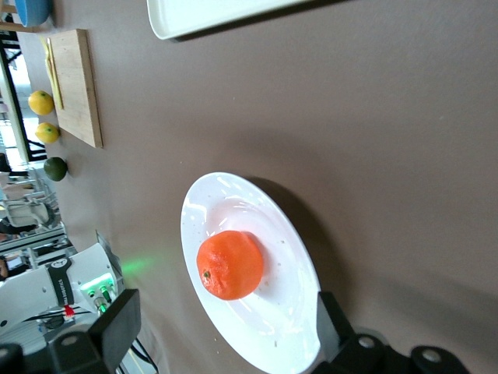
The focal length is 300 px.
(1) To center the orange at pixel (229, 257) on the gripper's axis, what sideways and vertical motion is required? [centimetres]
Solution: 1.0 cm left, then 2.6 cm down.
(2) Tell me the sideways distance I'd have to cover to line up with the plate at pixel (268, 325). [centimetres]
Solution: 3.3 cm right.
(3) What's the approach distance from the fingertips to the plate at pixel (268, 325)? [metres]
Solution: 0.165 m.
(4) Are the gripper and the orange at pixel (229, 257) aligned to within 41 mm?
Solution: Yes.
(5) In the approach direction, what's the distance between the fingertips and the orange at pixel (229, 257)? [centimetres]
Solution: 13.7 cm.
